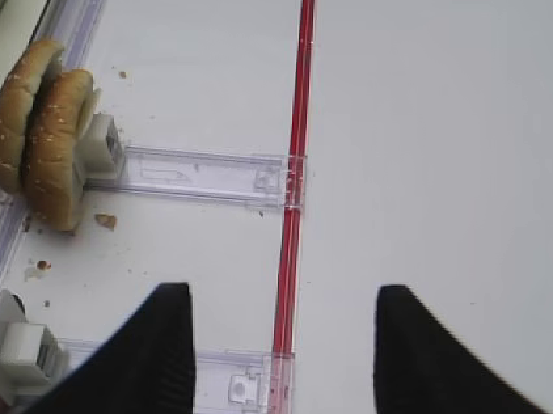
(1) distance left right from fingers to the red strip?
Solution: 2 mm right.
